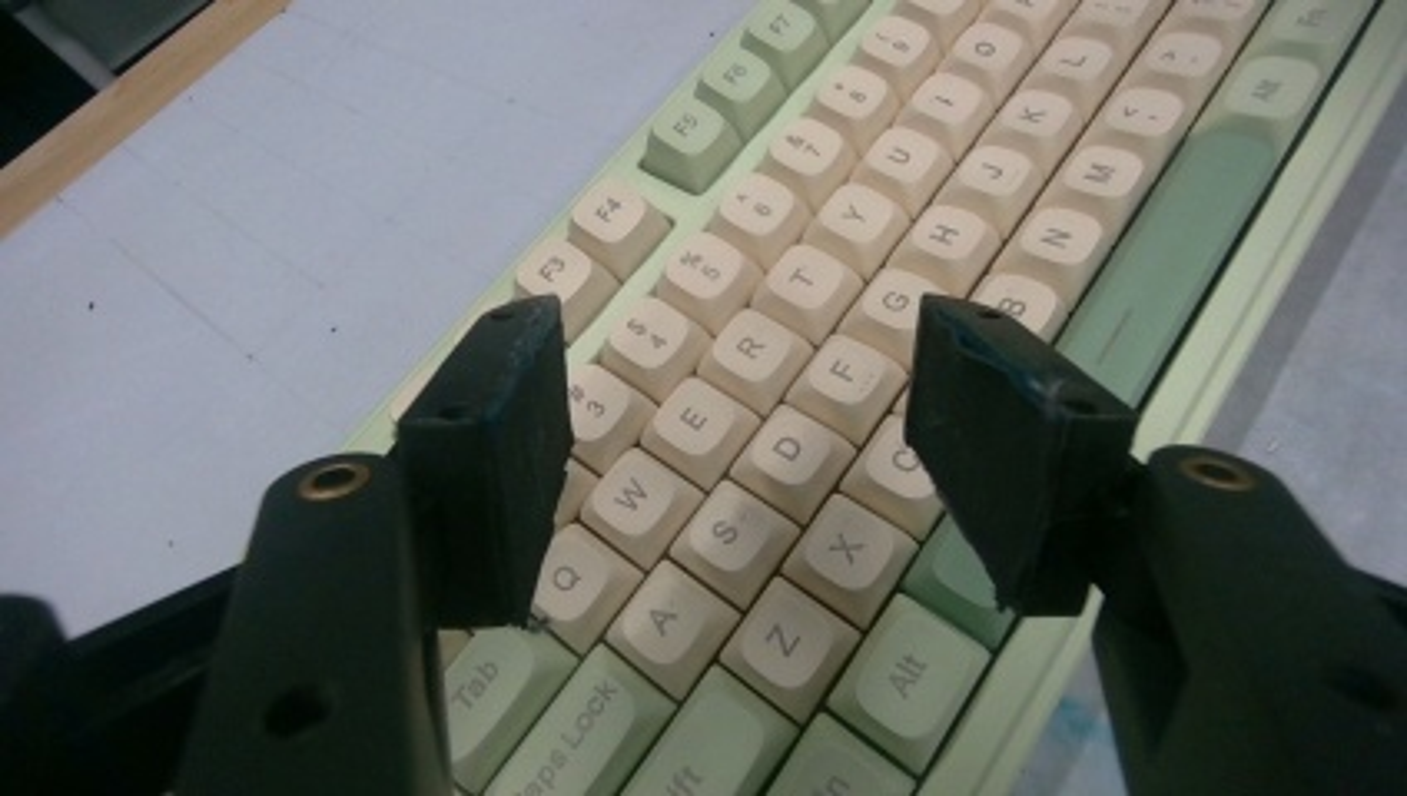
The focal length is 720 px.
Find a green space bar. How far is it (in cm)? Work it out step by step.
Position in the image: (1119, 336)
Edge pixels: (1129, 230), (1211, 279)
Size in the image = √((1211 - 1129)² + (279 - 230)²) = 96 px
Physical size ≈ 1.7 cm
Distance = focal length × physical size / size in the image = 720 × 1.7 / 96 = 12.8 cm
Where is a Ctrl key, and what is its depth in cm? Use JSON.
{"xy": [582, 747], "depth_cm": 11.6}
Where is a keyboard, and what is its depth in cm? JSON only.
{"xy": [1066, 160], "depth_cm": 15.4}
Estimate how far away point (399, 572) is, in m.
0.06
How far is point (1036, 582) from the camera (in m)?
0.08
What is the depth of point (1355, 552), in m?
0.13
